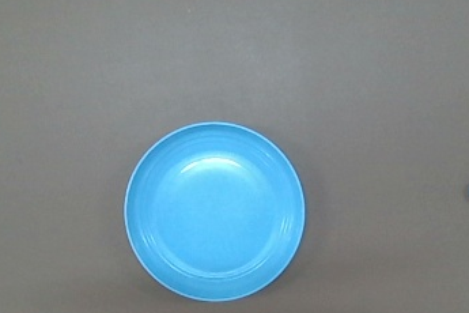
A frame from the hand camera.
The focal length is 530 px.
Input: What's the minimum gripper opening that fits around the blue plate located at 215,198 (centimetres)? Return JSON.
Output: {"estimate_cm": 19.5}
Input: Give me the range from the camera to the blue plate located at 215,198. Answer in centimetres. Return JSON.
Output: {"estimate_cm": 58.9}
